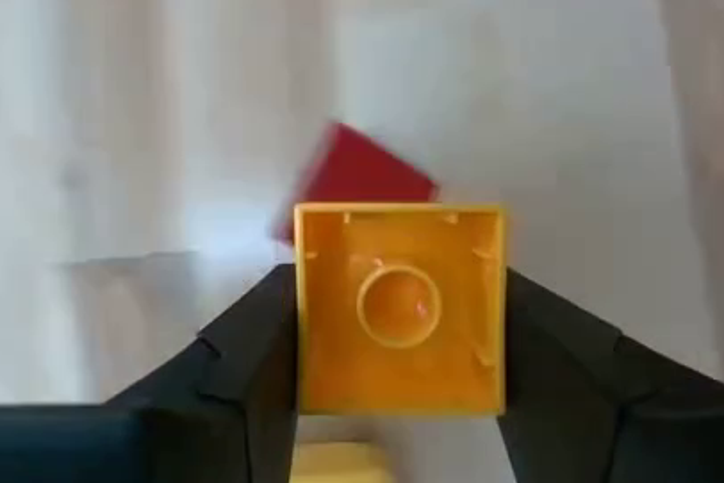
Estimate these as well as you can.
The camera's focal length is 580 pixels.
How much jaw opening does the small orange block require? I need it in centimeters. Leave out the unit.

3.1

Depth reading at the small orange block? I need it in centimeters. Leave out the unit.

9.1

